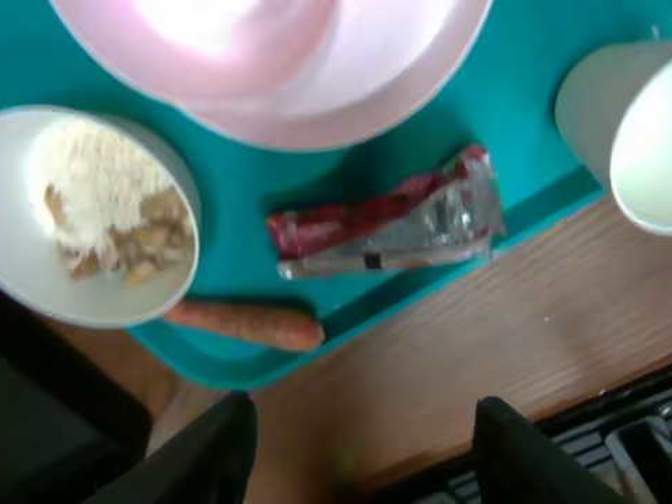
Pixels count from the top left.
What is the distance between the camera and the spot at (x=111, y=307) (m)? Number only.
0.272
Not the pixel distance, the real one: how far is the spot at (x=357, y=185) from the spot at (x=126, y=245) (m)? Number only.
0.133
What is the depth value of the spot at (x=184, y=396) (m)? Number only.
0.355
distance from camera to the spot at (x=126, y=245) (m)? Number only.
0.259
